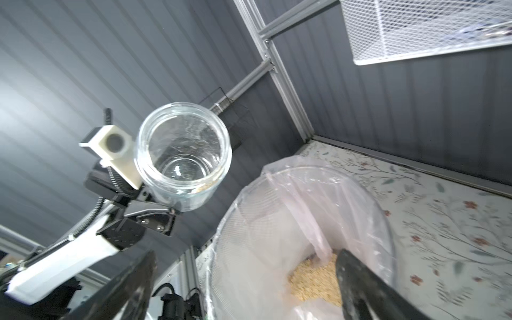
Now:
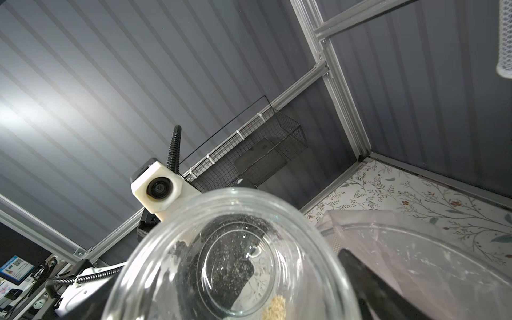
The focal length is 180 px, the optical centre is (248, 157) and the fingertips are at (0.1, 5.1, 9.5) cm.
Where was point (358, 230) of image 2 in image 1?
[279, 172]
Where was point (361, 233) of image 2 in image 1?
[281, 173]
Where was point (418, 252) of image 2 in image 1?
[309, 175]
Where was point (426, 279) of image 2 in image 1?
[315, 192]
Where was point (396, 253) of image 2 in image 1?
[299, 179]
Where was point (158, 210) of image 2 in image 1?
[117, 157]
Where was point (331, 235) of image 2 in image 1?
[264, 180]
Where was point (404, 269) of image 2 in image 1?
[304, 190]
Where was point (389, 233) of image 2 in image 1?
[295, 168]
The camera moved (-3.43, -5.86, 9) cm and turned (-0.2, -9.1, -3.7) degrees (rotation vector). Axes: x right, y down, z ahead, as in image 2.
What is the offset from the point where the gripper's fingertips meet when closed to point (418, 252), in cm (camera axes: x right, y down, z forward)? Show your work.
Same point in image 1: (309, 175)
Lens distortion: small
Corrected for the turn = (309, 175) rotated by (0.2, 9.1, 3.7) degrees = (342, 181)
Shift in x = 342 - 418 = -76 px
Pixels from centre = 342 - 248 = 94 px
Depth = (focal length * move right - pixels from centre * move ahead) / shift = (180 * (-3.43) - 94 * 9) / (-76) = (-617.4 - 846) / (-76) = -1463.4 / (-76) = 19.3 cm
Right of the camera ~ 18.4 cm
Down from the camera ~ 9.7 cm
From the fingertips = (right, down, depth) - fingertips = (18.4, 9.7, 19.3) - (0.1, 5.1, 9.5) = (18.3, 4.6, 9.8) cm
Between the fingers? no
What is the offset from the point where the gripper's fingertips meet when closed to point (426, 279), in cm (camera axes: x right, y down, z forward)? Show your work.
Same point in image 1: (315, 192)
Lens distortion: small
Corrected for the turn = (315, 192) rotated by (0.2, 9.1, 3.7) degrees = (347, 200)
Shift in x = 347 - 426 = -79 px
Pixels from centre = 347 - 248 = 99 px
Depth = (focal length * move right - pixels from centre * move ahead) / shift = (180 * (-3.43) - 99 * 9) / (-79) = (-617.4 - 891) / (-79) = -1508.4 / (-79) = 19.1 cm
Right of the camera ~ 19.0 cm
Down from the camera ~ 12.2 cm
From the fingertips = (right, down, depth) - fingertips = (19.0, 12.2, 19.1) - (0.1, 5.1, 9.5) = (18.9, 7.1, 9.6) cm
Between the fingers? no
